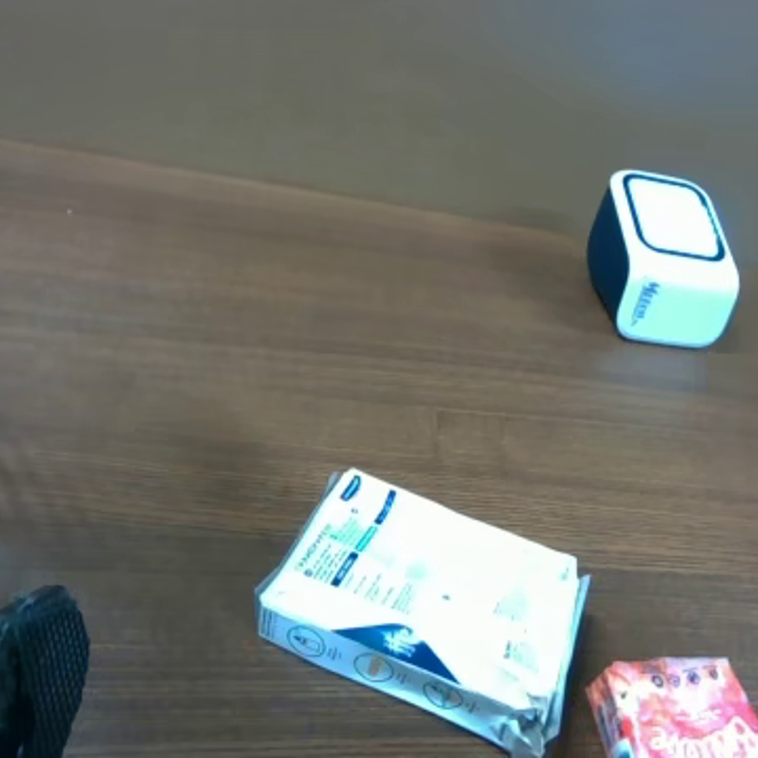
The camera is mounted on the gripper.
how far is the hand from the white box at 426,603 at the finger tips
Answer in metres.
0.168 m
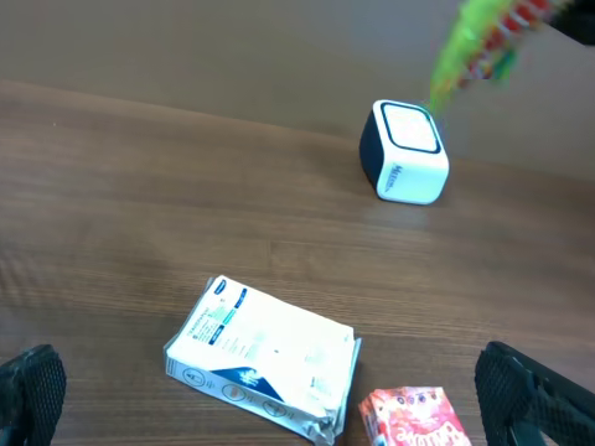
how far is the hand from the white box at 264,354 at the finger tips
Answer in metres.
0.168 m
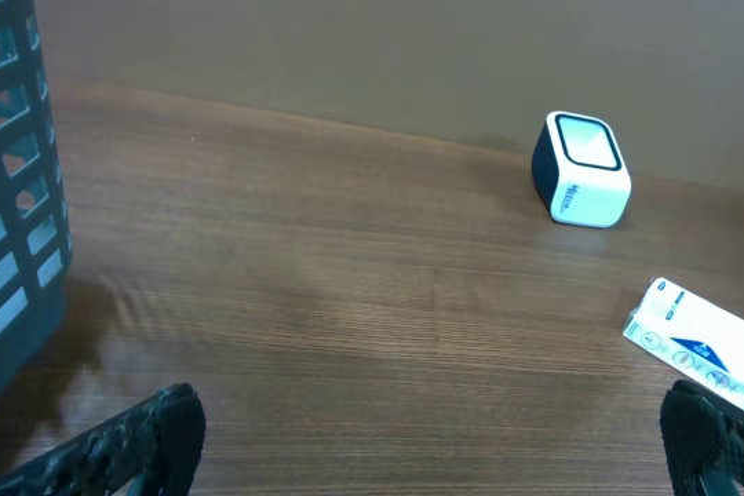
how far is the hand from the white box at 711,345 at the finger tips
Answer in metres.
0.339 m
